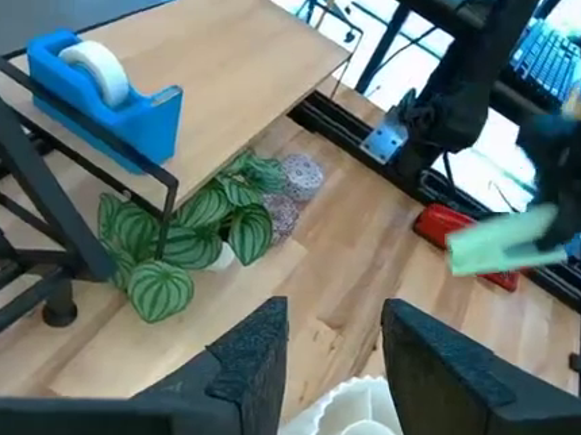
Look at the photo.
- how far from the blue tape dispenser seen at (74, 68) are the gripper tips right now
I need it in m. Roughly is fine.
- about 0.30 m
